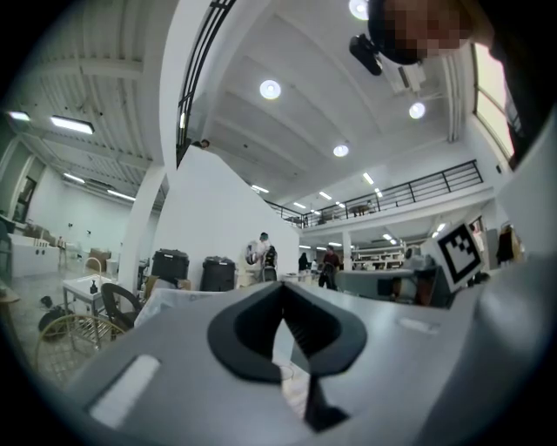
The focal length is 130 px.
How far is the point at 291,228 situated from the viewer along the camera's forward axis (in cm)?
445.4

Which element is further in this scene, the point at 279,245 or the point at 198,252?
the point at 279,245

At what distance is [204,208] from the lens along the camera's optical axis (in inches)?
108.76

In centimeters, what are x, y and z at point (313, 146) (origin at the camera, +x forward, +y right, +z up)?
(565.0, 157.2, 332.4)

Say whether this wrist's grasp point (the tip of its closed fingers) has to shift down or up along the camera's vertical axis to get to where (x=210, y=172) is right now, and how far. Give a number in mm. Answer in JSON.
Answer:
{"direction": "up", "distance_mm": 1167}

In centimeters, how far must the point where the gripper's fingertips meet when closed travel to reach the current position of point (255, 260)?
326.0

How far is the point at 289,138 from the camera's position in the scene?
539.3 centimetres

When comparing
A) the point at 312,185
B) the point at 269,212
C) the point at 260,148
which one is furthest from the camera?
the point at 312,185

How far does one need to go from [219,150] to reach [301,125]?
4.206 meters

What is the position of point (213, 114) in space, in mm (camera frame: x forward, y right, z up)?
(3755, -2434, 3755)

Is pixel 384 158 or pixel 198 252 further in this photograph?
pixel 384 158

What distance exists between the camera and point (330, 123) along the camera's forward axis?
444.6cm

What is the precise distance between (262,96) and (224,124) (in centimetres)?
203.2

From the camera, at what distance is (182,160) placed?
2.573 metres

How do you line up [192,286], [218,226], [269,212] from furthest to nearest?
1. [269,212]
2. [218,226]
3. [192,286]

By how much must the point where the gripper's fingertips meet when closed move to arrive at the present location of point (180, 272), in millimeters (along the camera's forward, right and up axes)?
(1567, -1571, -810)

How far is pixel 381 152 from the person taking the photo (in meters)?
4.680

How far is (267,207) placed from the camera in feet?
13.048

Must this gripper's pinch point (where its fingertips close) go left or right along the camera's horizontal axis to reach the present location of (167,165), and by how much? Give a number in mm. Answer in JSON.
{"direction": "left", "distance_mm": 1939}

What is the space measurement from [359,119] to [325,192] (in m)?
4.892

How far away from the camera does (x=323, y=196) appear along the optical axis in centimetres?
886.7

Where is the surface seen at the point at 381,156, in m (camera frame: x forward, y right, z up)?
(4.734, 4.565, 2.749)

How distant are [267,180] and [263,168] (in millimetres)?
1101

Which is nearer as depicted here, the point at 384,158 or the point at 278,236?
the point at 278,236

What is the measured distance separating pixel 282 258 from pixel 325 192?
6.058m

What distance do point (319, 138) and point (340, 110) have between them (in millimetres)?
1559

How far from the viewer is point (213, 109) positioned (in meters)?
3.347
